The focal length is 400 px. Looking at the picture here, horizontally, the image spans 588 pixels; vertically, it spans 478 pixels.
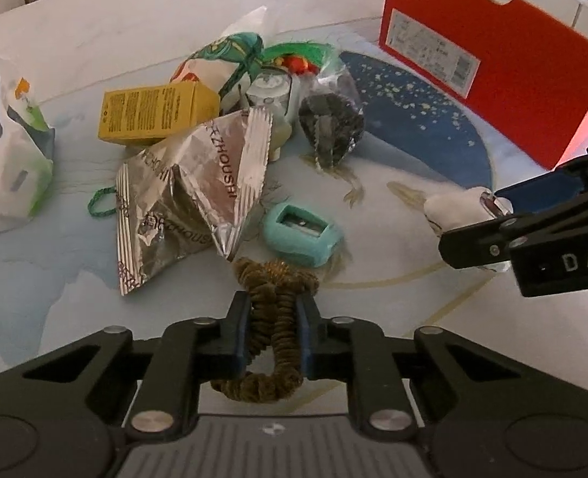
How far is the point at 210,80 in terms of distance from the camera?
23.6 centimetres

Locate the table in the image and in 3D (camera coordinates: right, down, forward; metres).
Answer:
(6, 320), at (-0.150, 0.047, 0.172)

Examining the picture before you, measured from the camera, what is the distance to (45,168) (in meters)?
0.203

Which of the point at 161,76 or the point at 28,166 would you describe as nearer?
the point at 28,166

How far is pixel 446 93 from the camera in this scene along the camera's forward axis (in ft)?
1.054

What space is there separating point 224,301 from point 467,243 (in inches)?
4.62

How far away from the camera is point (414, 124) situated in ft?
0.950

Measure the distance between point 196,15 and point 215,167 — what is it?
11.39 inches

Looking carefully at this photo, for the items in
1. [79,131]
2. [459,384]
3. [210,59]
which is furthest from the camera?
[79,131]

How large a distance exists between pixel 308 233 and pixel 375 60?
8.93 inches

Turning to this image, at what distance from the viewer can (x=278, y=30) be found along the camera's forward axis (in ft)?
1.202

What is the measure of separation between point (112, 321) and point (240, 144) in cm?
10.9

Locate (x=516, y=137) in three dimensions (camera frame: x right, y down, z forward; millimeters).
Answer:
(180, -77, 284)

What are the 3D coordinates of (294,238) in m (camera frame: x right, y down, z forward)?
(0.000, 0.000, 0.199)

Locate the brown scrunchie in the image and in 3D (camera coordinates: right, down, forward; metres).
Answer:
[274,320], at (-0.007, 0.030, 0.146)

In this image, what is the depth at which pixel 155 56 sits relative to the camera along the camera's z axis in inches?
12.79

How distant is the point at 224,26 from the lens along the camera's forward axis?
0.365m

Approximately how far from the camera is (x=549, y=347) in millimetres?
188

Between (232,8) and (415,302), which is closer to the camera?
(415,302)
